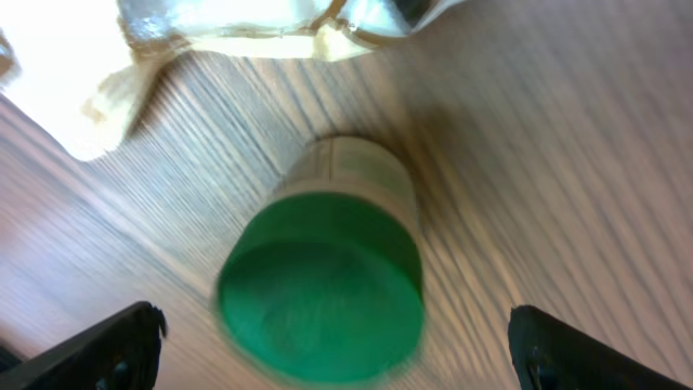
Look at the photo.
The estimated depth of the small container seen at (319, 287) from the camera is 3.9 inches.
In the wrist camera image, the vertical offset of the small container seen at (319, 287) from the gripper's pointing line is 0.2 inches up.
